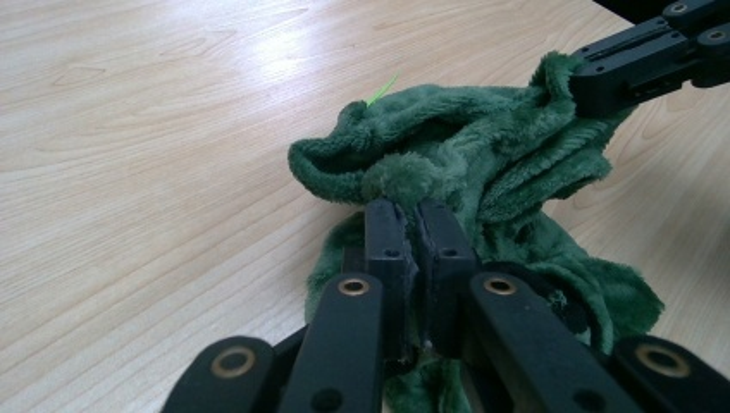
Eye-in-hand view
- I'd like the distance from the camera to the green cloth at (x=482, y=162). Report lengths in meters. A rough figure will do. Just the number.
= 0.14
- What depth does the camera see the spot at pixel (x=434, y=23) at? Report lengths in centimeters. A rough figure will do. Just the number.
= 35
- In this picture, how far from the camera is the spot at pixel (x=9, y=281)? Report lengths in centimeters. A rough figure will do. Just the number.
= 17
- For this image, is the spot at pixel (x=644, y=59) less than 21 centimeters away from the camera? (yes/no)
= Yes.
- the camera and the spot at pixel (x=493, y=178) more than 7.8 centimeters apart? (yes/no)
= Yes.
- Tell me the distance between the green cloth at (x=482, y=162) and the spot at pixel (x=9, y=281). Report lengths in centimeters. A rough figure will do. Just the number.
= 22
